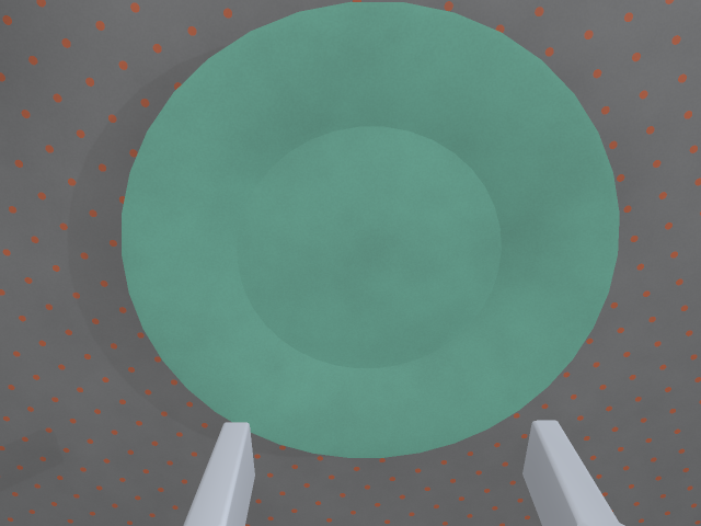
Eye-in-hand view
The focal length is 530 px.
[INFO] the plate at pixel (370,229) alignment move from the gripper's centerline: 1mm to the left, 18mm up
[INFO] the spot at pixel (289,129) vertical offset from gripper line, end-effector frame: 58mm up
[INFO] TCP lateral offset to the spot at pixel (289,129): 31mm to the left
